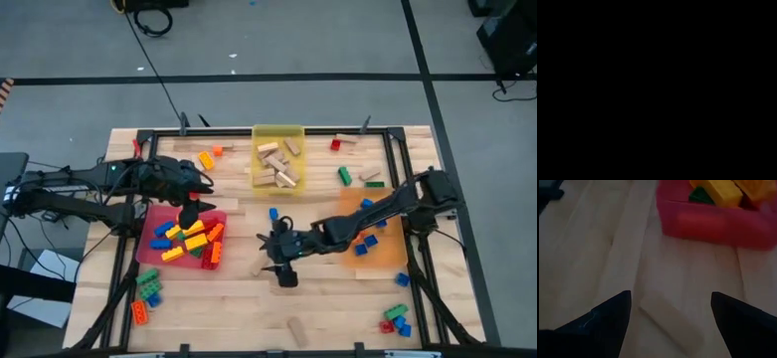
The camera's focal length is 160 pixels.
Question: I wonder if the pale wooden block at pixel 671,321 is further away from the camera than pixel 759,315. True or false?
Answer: true

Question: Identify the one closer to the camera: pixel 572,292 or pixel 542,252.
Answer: pixel 572,292

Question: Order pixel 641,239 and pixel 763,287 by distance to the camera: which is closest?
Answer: pixel 763,287

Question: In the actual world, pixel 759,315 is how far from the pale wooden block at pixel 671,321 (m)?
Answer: 0.123 m

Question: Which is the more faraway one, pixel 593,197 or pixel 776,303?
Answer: pixel 593,197

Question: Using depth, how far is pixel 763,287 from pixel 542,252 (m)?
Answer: 0.312 m

